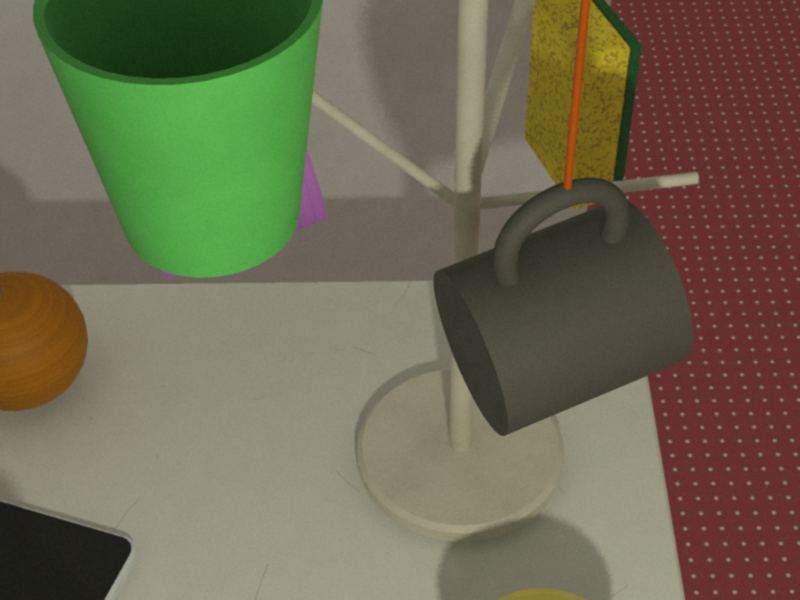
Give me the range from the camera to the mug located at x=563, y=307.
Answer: approx. 53.5 centimetres
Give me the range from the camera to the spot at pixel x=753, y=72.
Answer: approx. 203.4 centimetres
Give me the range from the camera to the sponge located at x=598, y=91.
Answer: approx. 73.4 centimetres
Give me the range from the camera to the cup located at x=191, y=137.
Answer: approx. 39.1 centimetres
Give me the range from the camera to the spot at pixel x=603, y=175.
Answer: approx. 78.1 centimetres
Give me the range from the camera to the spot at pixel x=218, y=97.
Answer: approx. 38.1 centimetres
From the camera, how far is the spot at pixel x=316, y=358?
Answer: approx. 83.3 centimetres
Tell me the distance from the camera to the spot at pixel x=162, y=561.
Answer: approx. 73.4 centimetres
